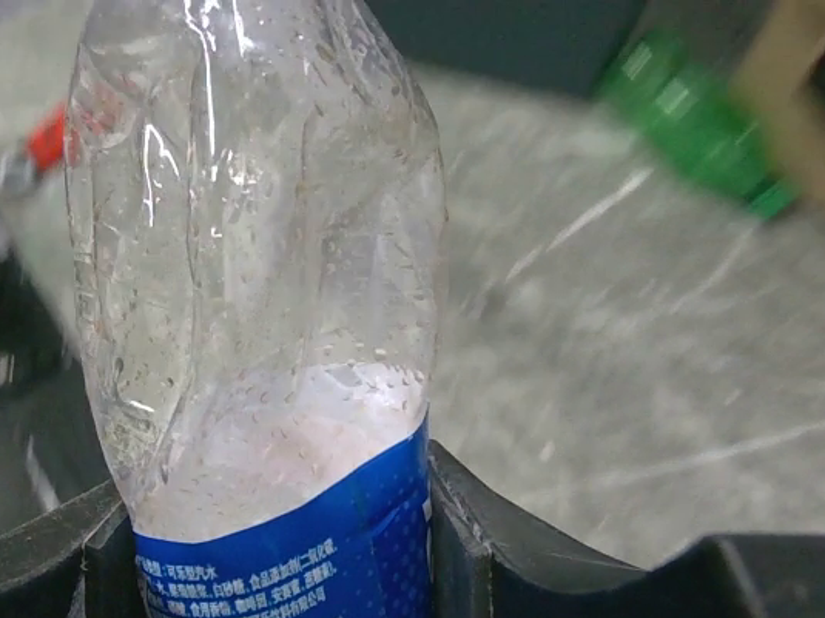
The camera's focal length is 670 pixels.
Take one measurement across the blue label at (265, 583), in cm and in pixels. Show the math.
Real span ~ 4.2 cm
Edges: (143, 585), (430, 581)
Span in pixels = sqrt((430 - 143)**2 + (585 - 581)**2) = 287 px
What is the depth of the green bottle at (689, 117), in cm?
47.8
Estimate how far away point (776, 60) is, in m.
0.435
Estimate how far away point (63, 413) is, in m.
0.476
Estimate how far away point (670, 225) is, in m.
0.495
